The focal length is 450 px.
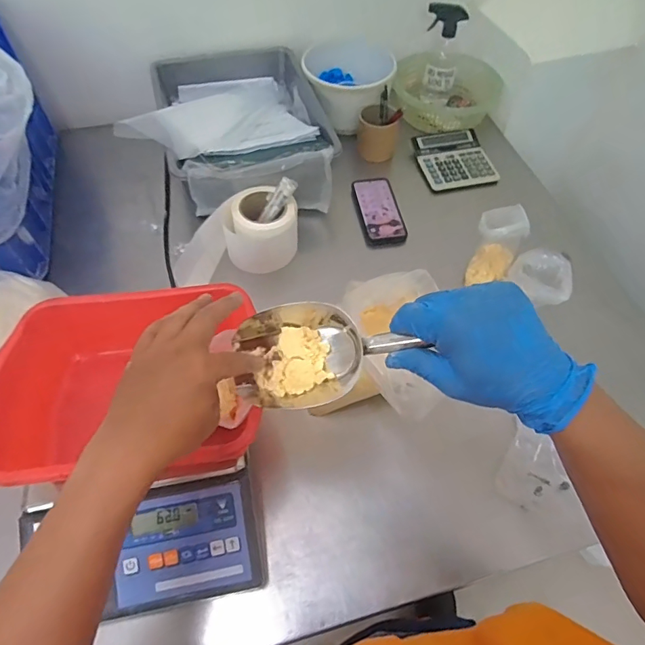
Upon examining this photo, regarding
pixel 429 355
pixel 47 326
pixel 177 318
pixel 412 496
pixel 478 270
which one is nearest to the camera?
pixel 429 355

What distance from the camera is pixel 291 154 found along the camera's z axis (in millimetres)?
794

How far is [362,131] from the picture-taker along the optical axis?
96.8 cm

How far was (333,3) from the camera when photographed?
106.3 cm

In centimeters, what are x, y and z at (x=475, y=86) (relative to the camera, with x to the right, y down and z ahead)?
(38.6, -59.4, 113.3)

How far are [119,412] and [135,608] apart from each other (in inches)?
11.99

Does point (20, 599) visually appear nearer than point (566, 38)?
Yes

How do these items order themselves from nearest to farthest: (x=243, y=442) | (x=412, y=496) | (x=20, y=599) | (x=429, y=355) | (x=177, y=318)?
(x=20, y=599), (x=429, y=355), (x=177, y=318), (x=243, y=442), (x=412, y=496)

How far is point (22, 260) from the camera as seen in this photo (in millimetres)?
756

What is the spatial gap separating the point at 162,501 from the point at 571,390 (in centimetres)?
43.9

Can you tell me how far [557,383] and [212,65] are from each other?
40.81 inches

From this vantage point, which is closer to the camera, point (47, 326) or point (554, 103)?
point (47, 326)

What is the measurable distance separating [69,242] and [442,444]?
0.756 metres

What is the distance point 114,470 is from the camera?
315mm

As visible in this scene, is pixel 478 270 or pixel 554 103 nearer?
pixel 478 270

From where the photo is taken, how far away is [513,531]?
60.2 centimetres

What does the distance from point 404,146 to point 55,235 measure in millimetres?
755

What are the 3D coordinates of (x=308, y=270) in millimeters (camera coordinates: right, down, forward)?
(-28, -103, 897)

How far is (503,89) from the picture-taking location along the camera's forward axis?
107.4 cm

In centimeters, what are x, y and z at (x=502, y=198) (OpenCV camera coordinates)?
(38.9, -26.7, 97.3)

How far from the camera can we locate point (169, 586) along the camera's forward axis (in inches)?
19.84

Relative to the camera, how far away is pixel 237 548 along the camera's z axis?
51.4 centimetres

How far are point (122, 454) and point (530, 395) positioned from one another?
0.291m
